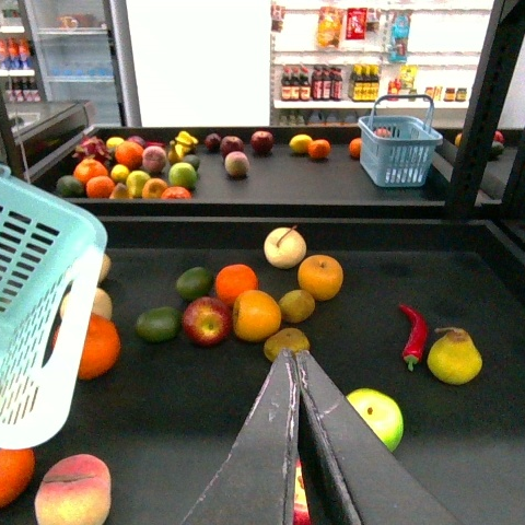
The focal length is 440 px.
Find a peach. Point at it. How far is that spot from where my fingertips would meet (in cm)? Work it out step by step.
Where the fingertips would meet: at (289, 365), depth ≈ 10.0 cm
Peach: at (72, 490), depth ≈ 43.7 cm
Forward = object depth - fingertip depth = 43.7 - 10.0 = 33.7 cm
Right of the fingertips ≈ -19.2 cm
Down from the fingertips ≈ 20.3 cm
Straight-line distance = sqrt(forward^2 + right^2 + down^2) = sqrt(33.7^2 + (-19.2)^2 + 20.3^2) = 43.8 cm
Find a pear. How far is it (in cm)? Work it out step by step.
Position in the image: (455, 357)
Edge pixels: (447, 383), (465, 330)
Span in the image = sqrt((465 - 447)^2 + (383 - 330)^2) = 56 px
Physical span ≈ 8.1 cm
Distance = focal length * physical span / span in the image = 440 * 8.1 / 56 = 63.6 cm
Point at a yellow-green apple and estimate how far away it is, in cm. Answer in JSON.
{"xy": [378, 416], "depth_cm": 52.0}
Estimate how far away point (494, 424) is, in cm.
58.0
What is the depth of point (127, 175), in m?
1.32
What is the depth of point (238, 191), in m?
1.28
